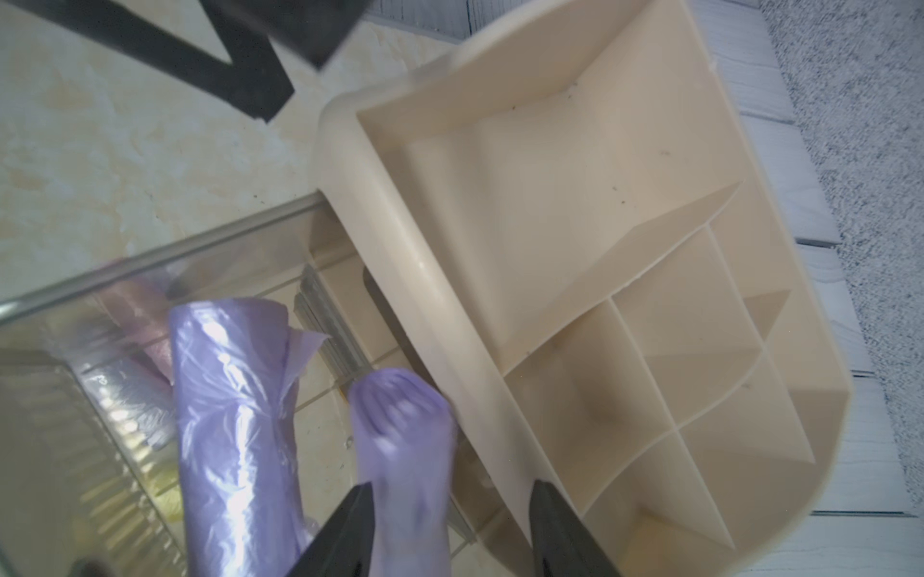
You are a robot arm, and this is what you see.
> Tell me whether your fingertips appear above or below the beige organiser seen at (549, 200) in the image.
below
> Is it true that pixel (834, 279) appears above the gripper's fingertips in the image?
yes
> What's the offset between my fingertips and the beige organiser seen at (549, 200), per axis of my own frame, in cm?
right by 4.1 cm / up by 6.2 cm / forward by 8.9 cm
